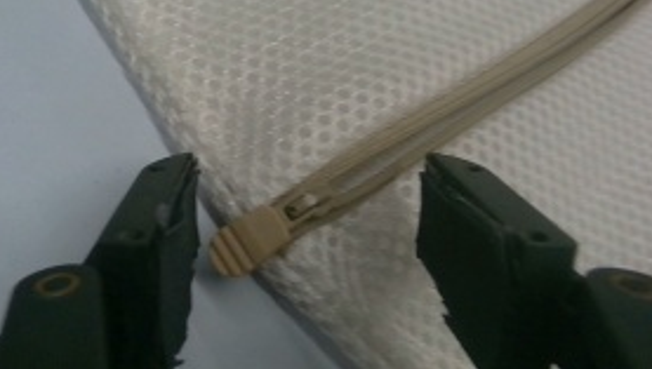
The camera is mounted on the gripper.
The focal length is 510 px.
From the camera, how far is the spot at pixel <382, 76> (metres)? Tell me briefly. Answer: Somewhere near 0.132 m.
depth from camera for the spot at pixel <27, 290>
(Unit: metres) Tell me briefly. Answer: About 0.059 m.
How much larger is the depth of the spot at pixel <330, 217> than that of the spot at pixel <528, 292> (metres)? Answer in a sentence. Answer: The spot at pixel <330, 217> sits 0.044 m further back.
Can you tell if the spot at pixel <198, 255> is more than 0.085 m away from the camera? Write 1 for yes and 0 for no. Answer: 1
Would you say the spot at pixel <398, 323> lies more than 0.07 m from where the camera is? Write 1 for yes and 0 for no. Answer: 1
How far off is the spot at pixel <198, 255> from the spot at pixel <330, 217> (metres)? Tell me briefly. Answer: Around 0.030 m, point to point.
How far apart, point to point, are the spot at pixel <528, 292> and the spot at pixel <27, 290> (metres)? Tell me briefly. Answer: Close to 0.064 m.
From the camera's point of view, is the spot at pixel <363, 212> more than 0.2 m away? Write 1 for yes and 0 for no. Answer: 0
